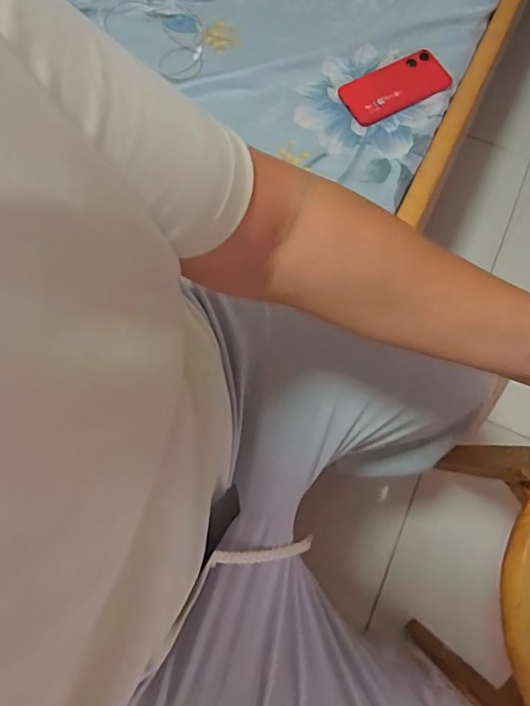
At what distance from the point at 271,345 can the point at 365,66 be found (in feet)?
1.560

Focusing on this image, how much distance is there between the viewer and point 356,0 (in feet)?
2.231

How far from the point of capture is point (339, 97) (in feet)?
2.159

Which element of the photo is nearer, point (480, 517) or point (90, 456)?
point (90, 456)

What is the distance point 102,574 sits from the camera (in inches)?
10.54

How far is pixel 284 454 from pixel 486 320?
0.236 meters

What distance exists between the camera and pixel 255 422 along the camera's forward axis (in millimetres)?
478

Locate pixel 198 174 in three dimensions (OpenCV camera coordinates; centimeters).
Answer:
(-3.0, -8.4, 22.7)

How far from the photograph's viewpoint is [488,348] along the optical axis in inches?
12.08

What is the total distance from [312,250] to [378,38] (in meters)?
0.581

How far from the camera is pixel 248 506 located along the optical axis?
0.470m

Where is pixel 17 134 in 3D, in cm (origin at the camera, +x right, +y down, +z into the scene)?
(-8.0, -7.3, 16.7)

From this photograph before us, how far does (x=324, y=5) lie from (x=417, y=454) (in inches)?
26.87

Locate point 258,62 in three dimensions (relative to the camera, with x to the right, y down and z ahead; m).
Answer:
(-0.009, -0.424, 0.677)

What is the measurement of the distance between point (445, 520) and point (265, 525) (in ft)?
1.809

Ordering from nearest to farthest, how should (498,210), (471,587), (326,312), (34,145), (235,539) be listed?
(34,145)
(326,312)
(235,539)
(471,587)
(498,210)

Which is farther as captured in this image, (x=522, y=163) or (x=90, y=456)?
(x=522, y=163)

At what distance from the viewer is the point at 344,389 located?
478 mm

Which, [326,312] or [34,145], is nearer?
[34,145]

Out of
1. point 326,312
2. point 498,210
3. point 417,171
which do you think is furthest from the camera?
point 498,210

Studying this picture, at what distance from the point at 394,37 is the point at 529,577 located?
70.2cm

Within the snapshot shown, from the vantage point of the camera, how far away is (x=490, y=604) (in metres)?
0.852

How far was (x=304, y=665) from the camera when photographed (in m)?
0.465
